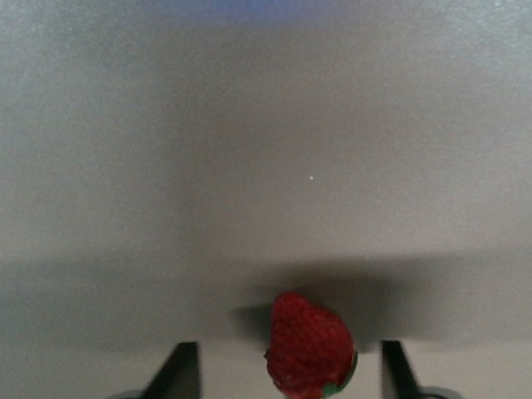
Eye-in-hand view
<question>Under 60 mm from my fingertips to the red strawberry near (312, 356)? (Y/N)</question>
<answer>Y</answer>
